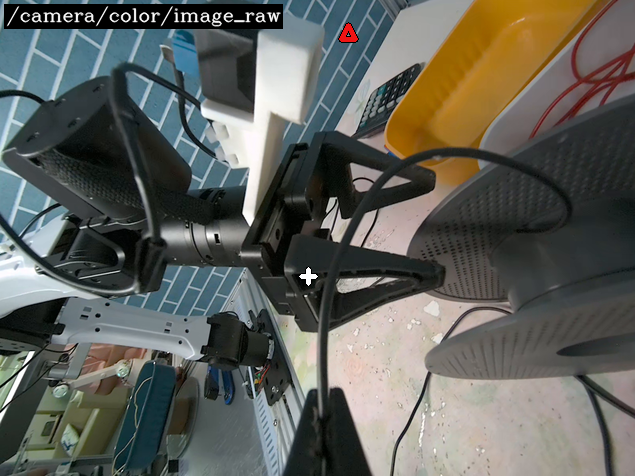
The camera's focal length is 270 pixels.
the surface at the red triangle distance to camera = 677 millimetres
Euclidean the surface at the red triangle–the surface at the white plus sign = 727 millimetres
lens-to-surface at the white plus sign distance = 147 millimetres
